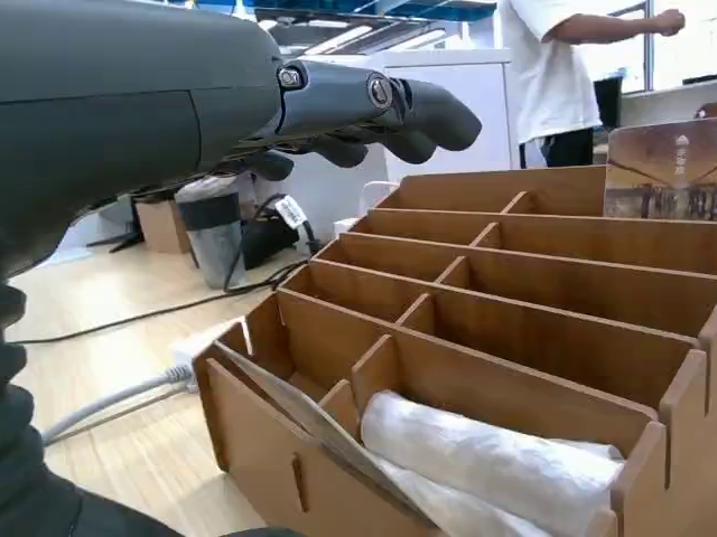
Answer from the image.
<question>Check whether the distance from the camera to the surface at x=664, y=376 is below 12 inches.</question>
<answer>yes</answer>
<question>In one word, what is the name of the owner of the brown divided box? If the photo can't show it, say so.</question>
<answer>Unknown</answer>
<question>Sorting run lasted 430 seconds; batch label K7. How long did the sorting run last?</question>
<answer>The sorting run lasted 430 seconds.</answer>
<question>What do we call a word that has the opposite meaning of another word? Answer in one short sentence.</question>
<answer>A word with the opposite meaning is called an antonym.</answer>
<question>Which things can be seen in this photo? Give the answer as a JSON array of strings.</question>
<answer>["dark robotic hand", "brown divided box", "white rolled item", "picture card", "person in a white shirt", "black cable", "white cable", "light wood-look surface"]</answer>
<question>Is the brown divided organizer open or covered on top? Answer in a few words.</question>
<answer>Open on top</answer>
